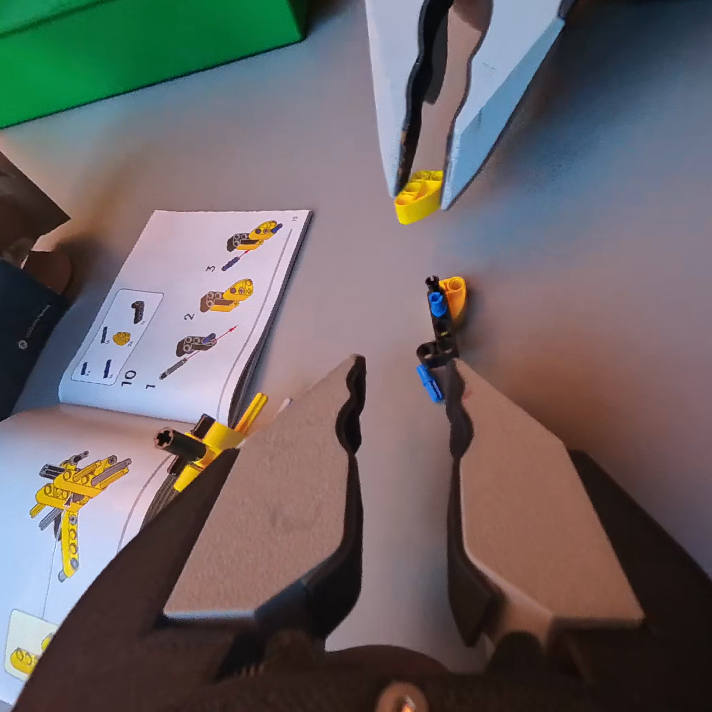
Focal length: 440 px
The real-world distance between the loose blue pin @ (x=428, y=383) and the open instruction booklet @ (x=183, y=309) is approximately 14 centimeters.
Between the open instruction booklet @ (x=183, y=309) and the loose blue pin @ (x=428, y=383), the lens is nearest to the loose blue pin.
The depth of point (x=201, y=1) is 31 centimeters.
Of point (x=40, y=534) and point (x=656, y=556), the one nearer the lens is point (x=656, y=556).
